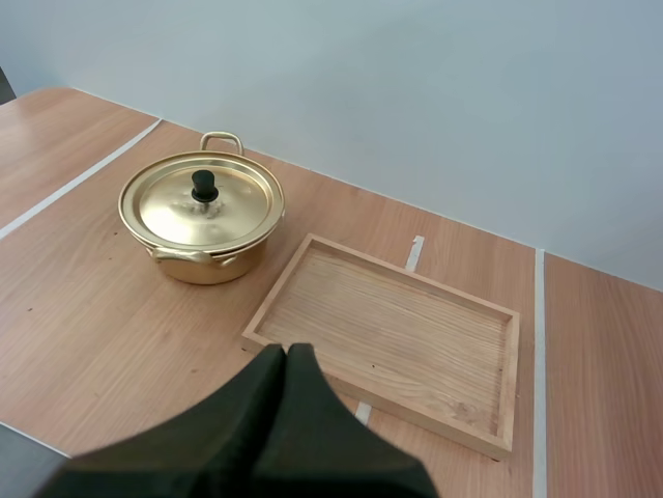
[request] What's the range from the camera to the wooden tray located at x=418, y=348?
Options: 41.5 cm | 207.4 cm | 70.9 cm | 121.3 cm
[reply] 41.5 cm
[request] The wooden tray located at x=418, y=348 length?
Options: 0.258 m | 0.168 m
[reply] 0.258 m
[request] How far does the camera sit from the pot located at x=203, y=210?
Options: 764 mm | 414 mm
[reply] 414 mm
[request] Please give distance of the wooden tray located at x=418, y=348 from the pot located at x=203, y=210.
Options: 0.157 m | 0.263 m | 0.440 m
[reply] 0.263 m
